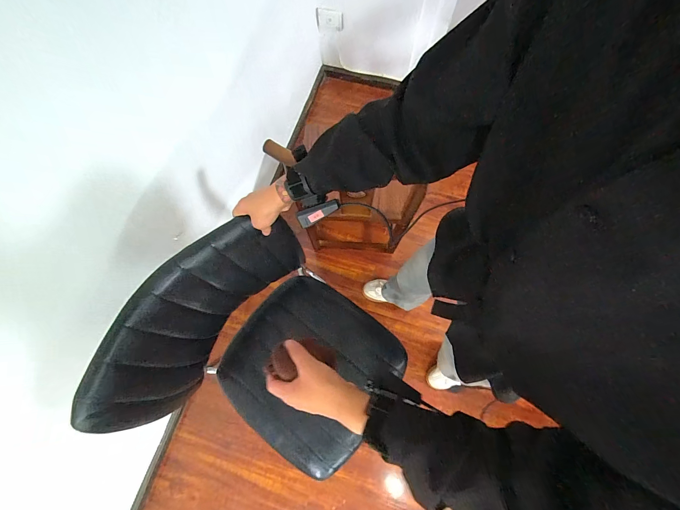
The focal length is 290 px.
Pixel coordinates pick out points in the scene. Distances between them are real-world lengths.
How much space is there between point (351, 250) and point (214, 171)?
4.124 feet

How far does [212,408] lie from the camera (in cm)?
121.9

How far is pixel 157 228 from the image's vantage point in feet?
2.862

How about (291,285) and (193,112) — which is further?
(193,112)

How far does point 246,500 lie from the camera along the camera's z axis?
111.5 cm

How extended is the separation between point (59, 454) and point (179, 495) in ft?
1.699

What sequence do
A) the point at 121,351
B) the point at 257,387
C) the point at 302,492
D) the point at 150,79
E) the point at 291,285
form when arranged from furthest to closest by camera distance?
the point at 150,79, the point at 302,492, the point at 291,285, the point at 257,387, the point at 121,351

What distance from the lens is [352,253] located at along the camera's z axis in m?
1.364

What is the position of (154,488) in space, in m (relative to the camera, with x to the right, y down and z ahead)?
(-0.714, 0.902, 1.120)

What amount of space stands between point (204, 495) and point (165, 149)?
69.10 inches

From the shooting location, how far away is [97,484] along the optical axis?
46.89 inches

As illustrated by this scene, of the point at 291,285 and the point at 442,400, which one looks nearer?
the point at 291,285

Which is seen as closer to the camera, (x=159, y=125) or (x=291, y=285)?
(x=291, y=285)

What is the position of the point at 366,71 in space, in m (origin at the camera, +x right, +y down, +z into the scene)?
(0.147, -0.996, 1.592)

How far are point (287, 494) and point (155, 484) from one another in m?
0.510

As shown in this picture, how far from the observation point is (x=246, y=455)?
3.832 feet

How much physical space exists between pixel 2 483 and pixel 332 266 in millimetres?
1439

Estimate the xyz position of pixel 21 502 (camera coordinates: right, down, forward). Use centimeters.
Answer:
(-114.3, 89.2, 104.5)

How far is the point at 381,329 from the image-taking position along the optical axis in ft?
2.840

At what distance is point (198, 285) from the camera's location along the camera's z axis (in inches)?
21.70

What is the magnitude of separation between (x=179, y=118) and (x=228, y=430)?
1.571 meters

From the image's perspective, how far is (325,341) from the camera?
0.833 meters

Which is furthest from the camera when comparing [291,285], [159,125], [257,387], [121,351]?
[159,125]
